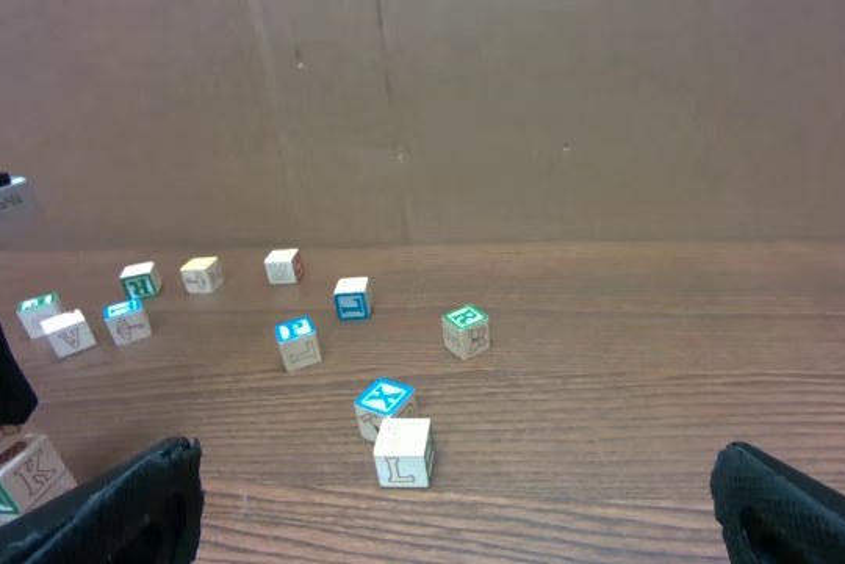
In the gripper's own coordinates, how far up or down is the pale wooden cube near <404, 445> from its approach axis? 142 millimeters down.
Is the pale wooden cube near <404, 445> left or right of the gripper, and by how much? 40 millimeters to the left.
